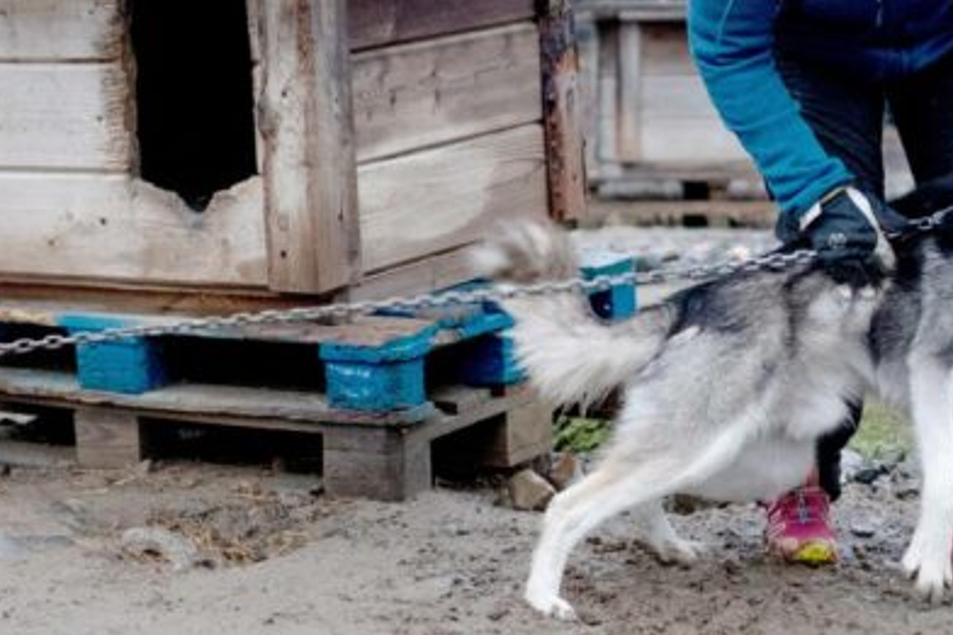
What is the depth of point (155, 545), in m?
4.688
